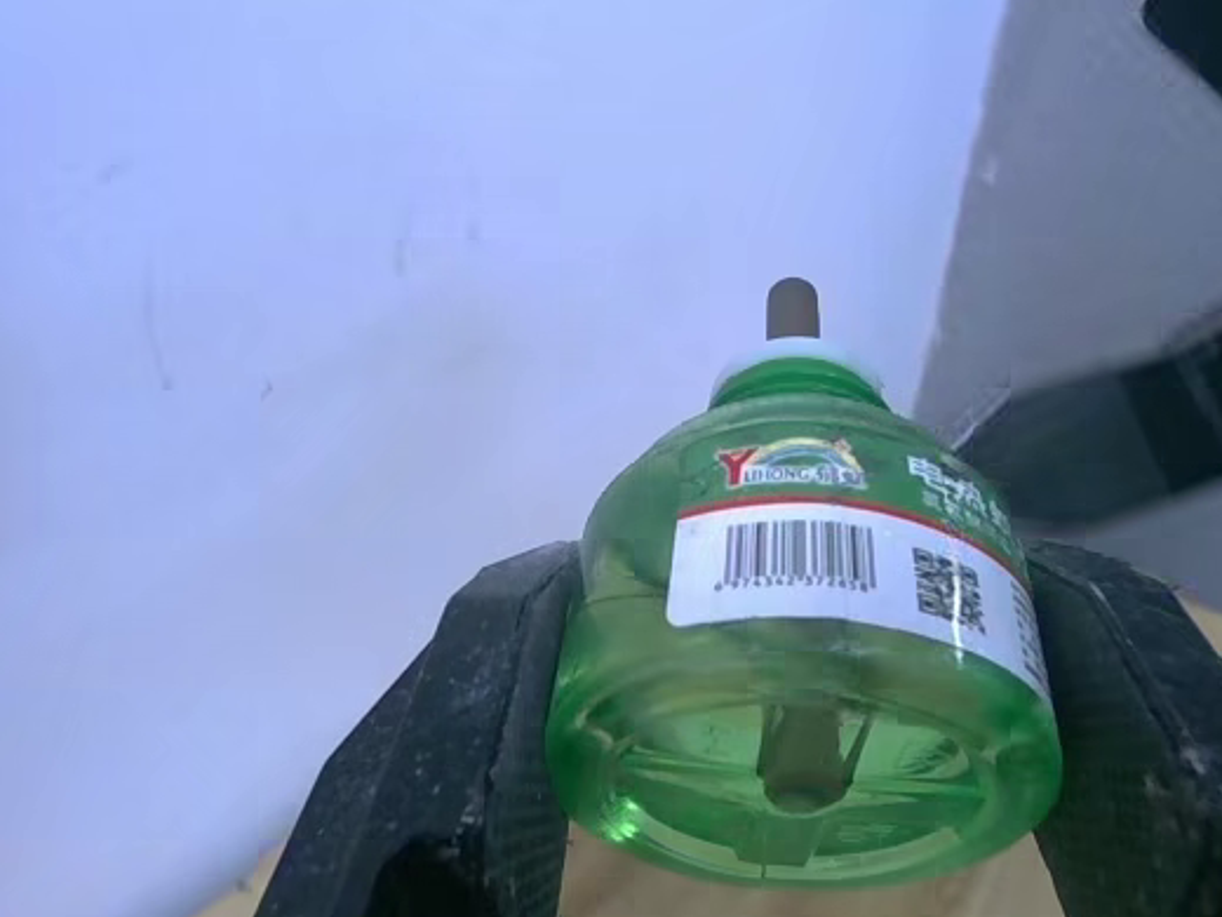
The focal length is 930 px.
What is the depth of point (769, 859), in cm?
8.6
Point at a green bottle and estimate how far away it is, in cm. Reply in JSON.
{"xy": [800, 701], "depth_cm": 6.7}
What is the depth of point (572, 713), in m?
0.072
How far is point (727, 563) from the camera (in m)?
0.070
